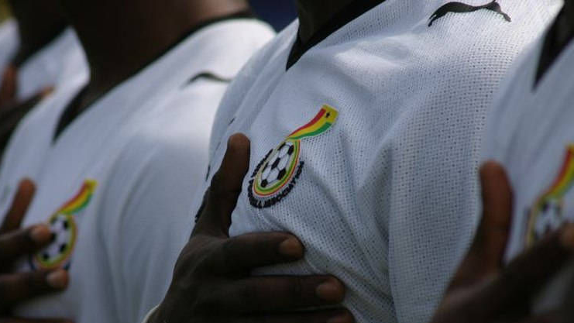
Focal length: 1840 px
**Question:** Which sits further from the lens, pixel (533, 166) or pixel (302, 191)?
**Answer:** Pixel (302, 191)

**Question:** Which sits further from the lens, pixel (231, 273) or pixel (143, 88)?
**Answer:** Pixel (143, 88)

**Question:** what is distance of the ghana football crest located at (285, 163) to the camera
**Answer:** ~119.7cm

